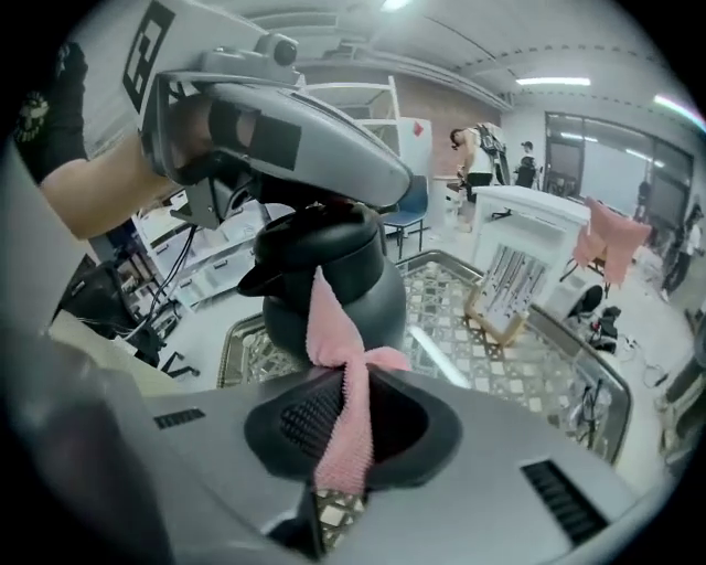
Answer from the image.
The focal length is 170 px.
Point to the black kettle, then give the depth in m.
(331, 276), 0.096 m
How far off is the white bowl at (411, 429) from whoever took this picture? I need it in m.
White bowl not found
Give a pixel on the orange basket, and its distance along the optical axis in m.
Orange basket not visible
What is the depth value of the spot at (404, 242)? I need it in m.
2.154 m
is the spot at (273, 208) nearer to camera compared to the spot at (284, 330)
No
